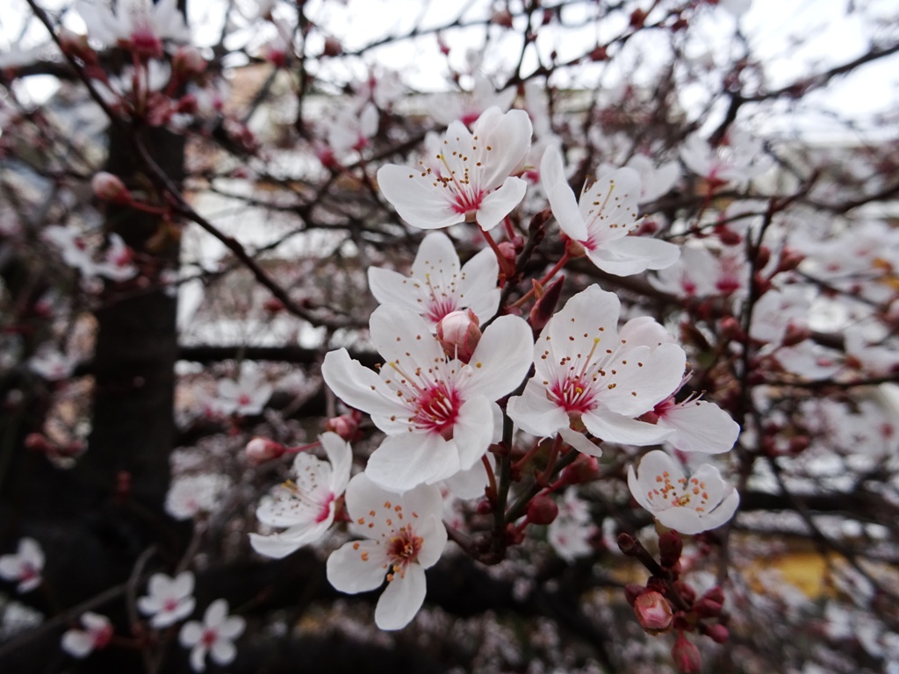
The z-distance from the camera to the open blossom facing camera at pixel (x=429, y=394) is 7.7 centimeters.
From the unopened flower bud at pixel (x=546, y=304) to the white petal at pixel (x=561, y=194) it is 1.2 centimeters.
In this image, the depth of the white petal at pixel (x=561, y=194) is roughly 7.0 centimeters.
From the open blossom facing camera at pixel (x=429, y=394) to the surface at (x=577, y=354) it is 1.8 centimeters.
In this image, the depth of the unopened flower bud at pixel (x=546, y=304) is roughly 7.0 centimeters.
